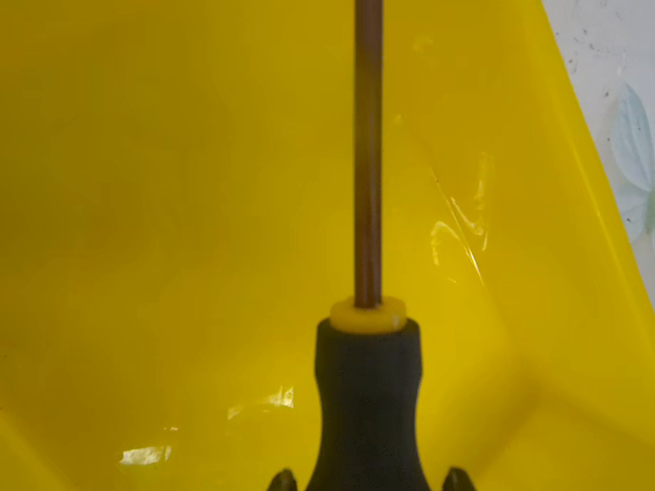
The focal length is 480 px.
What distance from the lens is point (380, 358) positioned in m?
0.076

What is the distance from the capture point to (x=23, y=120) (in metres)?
0.142

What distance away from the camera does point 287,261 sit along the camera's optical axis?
17.4 cm

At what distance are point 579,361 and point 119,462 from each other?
0.165m

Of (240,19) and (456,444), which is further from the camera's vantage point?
(456,444)

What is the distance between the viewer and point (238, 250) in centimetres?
16.8

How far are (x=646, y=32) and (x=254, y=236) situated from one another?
251 mm

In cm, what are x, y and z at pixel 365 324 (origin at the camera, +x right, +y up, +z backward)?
(0.7, -1.2, -7.9)

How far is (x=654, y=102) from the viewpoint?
0.260 metres

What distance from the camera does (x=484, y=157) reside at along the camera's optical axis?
162 millimetres

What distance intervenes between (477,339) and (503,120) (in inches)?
3.88

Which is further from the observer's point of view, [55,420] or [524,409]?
[524,409]

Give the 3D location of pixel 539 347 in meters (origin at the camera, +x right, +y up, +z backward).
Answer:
(0.090, -0.040, -0.196)

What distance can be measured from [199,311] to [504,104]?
0.381ft

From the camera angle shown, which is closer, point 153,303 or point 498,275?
point 153,303

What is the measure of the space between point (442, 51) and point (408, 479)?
0.402 ft

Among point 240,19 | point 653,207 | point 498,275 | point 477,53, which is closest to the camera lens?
point 477,53

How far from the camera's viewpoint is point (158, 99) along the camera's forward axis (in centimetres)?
15.5

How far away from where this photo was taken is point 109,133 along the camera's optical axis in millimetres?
151

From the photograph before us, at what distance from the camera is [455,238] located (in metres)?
0.199

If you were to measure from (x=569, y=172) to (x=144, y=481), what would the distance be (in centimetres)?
16.0

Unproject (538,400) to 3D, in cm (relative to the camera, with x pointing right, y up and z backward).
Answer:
(9.6, -6.5, -21.0)

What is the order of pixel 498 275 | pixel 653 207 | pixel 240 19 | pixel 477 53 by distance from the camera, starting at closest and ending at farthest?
pixel 477 53
pixel 240 19
pixel 498 275
pixel 653 207
